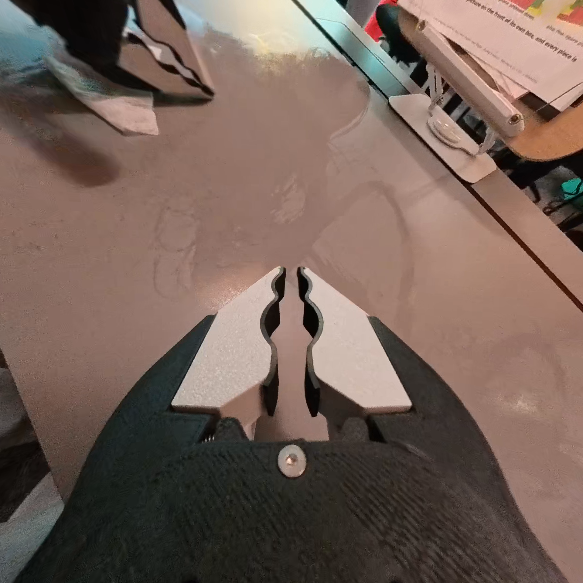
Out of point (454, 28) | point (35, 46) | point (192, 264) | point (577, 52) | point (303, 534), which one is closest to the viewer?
point (303, 534)

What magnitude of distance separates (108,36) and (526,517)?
1.505 ft

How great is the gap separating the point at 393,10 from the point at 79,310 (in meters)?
2.818

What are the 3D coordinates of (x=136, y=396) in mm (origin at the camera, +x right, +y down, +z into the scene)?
(-42, 28, 66)

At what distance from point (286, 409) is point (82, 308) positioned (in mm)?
155

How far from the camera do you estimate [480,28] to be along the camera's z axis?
12.86 inches

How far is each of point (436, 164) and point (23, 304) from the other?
54.9cm

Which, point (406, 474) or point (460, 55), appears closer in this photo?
point (406, 474)

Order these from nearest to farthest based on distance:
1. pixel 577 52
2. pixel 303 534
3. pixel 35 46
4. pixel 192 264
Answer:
pixel 303 534 → pixel 192 264 → pixel 35 46 → pixel 577 52

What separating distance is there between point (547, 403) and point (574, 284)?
266 millimetres

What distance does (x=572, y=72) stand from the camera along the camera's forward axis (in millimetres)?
290

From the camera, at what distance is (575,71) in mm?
289

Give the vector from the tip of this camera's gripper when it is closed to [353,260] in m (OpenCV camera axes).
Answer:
(0.067, -0.018, 0.110)

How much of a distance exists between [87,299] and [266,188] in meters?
0.189

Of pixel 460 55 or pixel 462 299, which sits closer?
pixel 462 299

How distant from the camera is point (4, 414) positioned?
0.285 meters

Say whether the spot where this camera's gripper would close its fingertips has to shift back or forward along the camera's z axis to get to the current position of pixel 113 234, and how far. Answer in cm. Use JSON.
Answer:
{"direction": "forward", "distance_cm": 3.6}

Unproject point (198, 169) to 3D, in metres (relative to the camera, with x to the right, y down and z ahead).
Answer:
(-0.093, -0.122, 0.244)

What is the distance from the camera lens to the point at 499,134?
0.340m

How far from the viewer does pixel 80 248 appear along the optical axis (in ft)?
0.581

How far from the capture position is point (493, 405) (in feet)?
0.793

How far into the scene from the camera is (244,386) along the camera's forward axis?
68 millimetres

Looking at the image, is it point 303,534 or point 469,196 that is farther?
point 469,196

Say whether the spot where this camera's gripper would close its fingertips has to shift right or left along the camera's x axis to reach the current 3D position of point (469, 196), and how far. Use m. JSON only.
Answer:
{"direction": "right", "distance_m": 0.302}

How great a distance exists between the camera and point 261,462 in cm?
4.9

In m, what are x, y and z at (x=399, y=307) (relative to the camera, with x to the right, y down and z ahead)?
(0.112, 0.016, 0.255)

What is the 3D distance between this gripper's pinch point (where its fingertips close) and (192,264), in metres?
0.095
